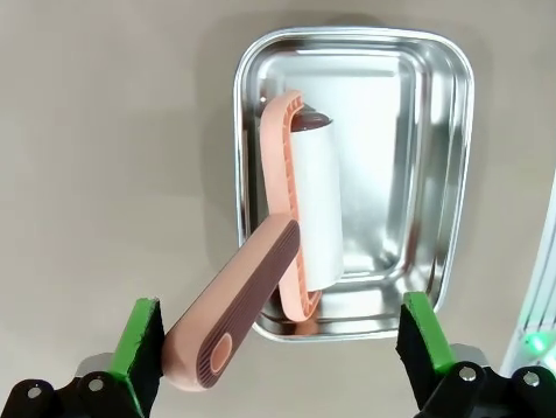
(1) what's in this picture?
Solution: a pink lint roller with a white roll is resting in a shiny metal tray, with two gripper fingers at the bottom of the view.
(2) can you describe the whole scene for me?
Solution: a shiny rectangular metal tray sits on a plain beige surface, and a pink roller with a white roll lies in it with its handle sticking out over the edge. two black gripper fingers with green pads reach in from the bottom. there's also a pale object with a green glow at the right edge.
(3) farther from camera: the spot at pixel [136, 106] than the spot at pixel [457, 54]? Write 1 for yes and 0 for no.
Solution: 1
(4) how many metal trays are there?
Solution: just one
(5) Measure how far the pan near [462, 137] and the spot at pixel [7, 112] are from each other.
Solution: 29.4 cm
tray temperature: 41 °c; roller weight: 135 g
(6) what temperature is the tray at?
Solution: 41 °c
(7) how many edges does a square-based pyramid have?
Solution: eight edges
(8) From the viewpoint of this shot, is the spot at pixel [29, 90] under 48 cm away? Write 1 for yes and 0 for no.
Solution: 1
